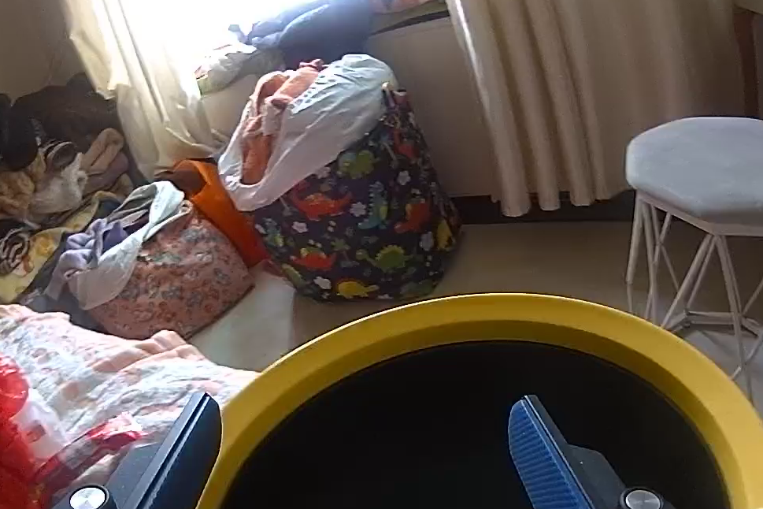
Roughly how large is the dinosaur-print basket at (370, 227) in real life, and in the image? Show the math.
Physical size ≈ 50.5 cm
Edges: (299, 292), (432, 166)
Size in pixels = √((432 − 299)² + (292 − 166)²) = 183 px
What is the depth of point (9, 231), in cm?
145.9
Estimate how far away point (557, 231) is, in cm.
130.6
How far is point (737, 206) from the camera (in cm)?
41.6
